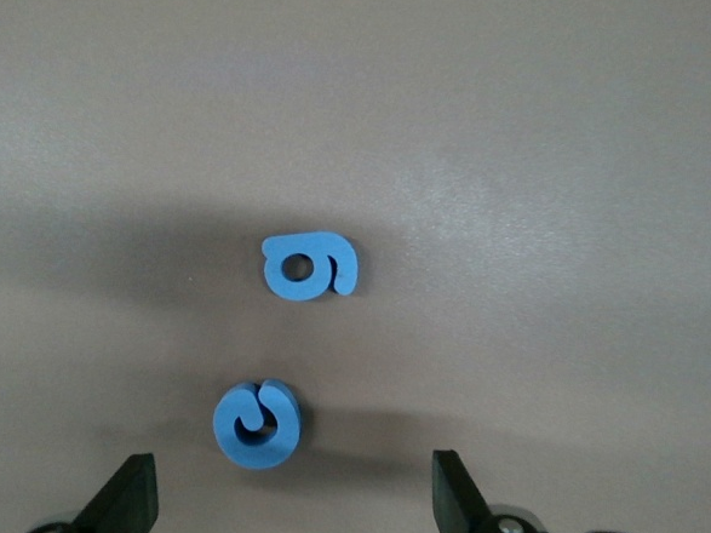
Do we move right or left to line up with the small blue letter near (x=332, y=257)?
Answer:
right
Forward distance along the tool axis, fingertips to the small blue letter near (x=332, y=257)?
Answer:
about 1.0 cm
